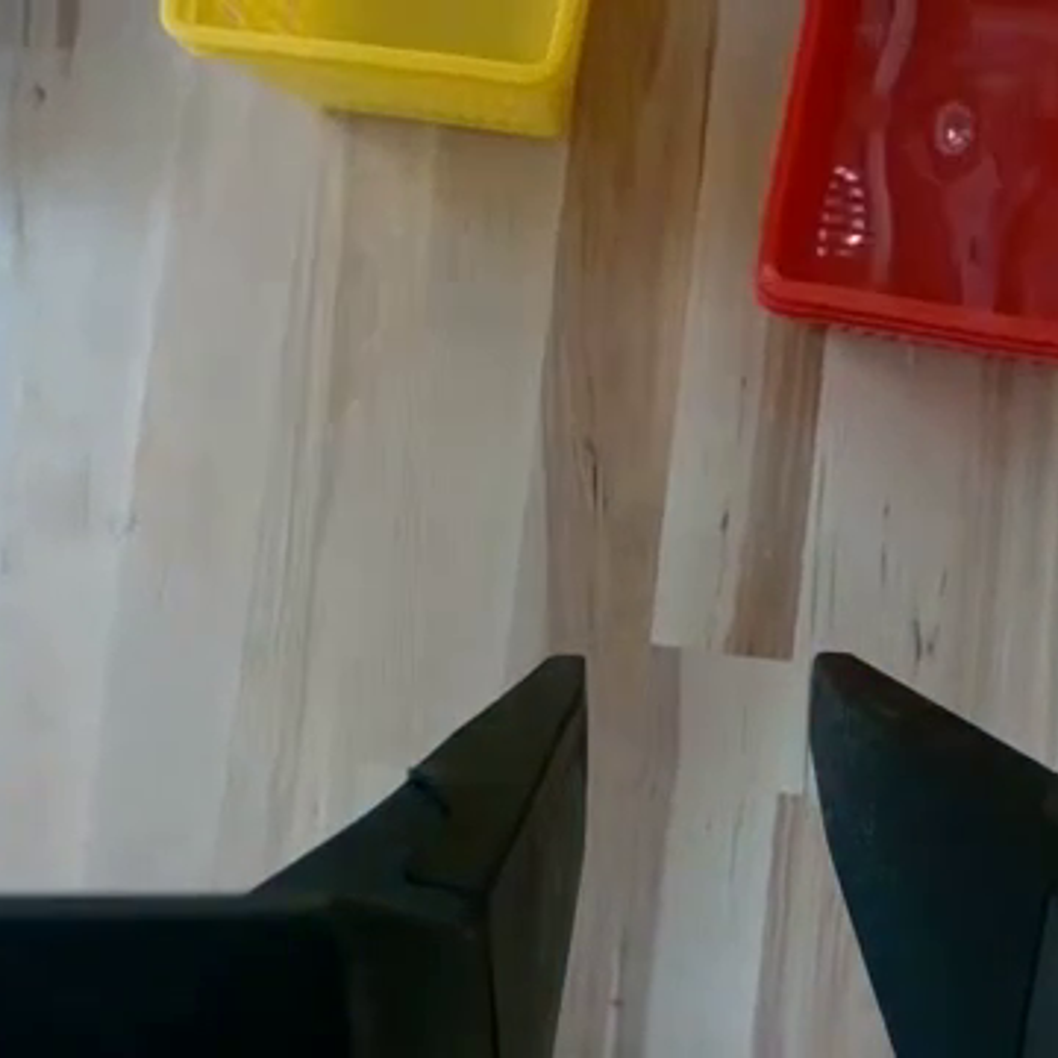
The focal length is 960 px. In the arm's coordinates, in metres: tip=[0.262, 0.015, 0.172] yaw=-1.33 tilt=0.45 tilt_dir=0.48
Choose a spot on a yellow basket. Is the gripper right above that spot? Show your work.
Yellow basket: at (430, 60)
Going straight down, the gripper lands at: (729, 650)
Gap right in the picture ≈ -0.077 m
Gap up in the picture ≈ 0.159 m
Picture right, in the arm's axes = (cos(yaw), sin(yaw)) = (cos(-1.33), sin(-1.33)) = (0.238, -0.971)
Picture up, in the arm's axes = (-sin(yaw), cos(yaw)) = (0.971, 0.238)
Move = gap right × picture right + gap up × picture up = -0.077 × (0.238, -0.971) + 0.159 × (0.971, 0.238) = (0.136, 0.113) m
Target = tip + move = (0.262, 0.015) + (0.136, 0.113) = (0.398, 0.128) m
Length of the move = √(0.136² + 0.113²) = 0.177 m
Lined up (within 0.02 m)? 0.177 ≥ 0.02, so no
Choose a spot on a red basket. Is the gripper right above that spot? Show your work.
Red basket: at (1033, 142)
Going straight down, the gripper lands at: (729, 650)
Gap right in the picture ≈ 0.095 m
Gap up in the picture ≈ 0.158 m
Picture right, in the arm's axes = (cos(yaw), sin(yaw)) = (cos(-1.33), sin(-1.33)) = (0.238, -0.971)
Picture up, in the arm's axes = (-sin(yaw), cos(yaw)) = (0.971, 0.238)
Move = gap right × picture right + gap up × picture up = 0.095 × (0.238, -0.971) + 0.158 × (0.971, 0.238) = (0.176, -0.055) m
Target = tip + move = (0.262, 0.015) + (0.176, -0.055) = (0.438, -0.040) m
Length of the move = √(0.176² + (-0.055)²) = 0.184 m
Lined up (within 0.02 m)? 0.184 ≥ 0.02, so no
